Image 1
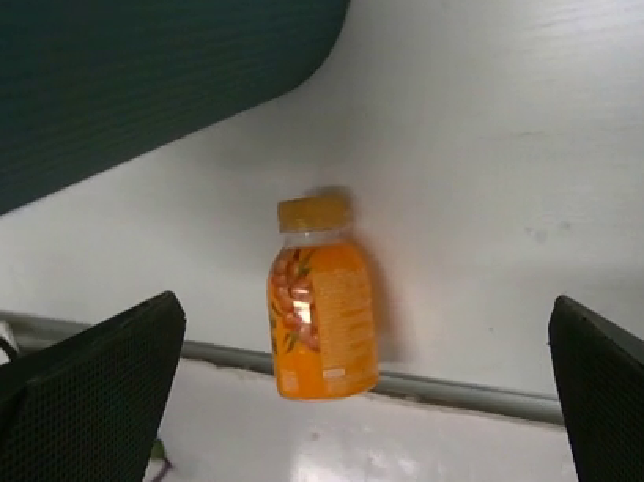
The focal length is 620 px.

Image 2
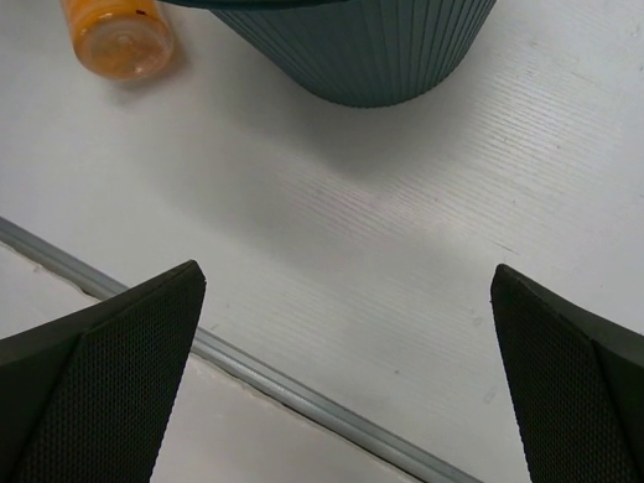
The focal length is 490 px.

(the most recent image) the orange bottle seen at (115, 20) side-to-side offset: left by 6.3 in
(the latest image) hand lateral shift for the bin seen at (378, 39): right by 0.4 in
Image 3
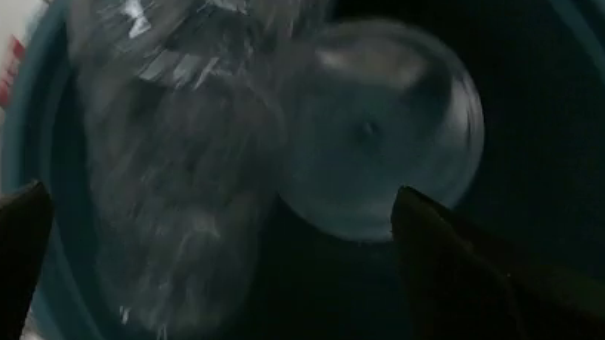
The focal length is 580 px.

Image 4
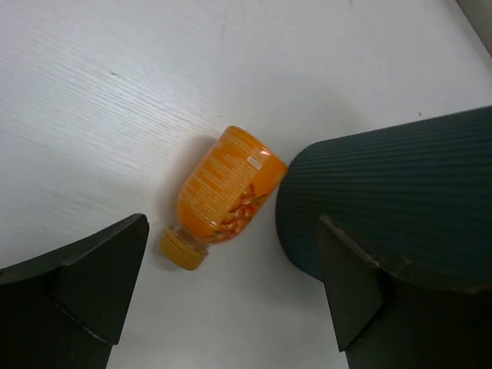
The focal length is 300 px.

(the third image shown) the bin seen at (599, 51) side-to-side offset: right by 4.5 in
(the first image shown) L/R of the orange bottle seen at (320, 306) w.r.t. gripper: left
